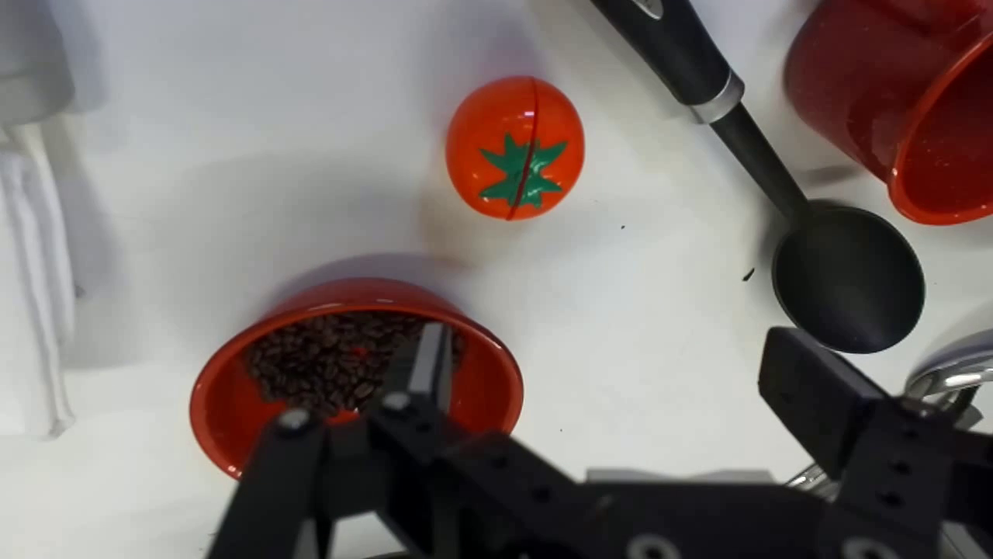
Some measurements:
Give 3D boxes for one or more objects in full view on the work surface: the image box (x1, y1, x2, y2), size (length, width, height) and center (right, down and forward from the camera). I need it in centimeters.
1. toy tomato: [446, 76, 584, 220]; [5.4, 5.1, 4.5]; [0.5, -6.0, 23.8] cm

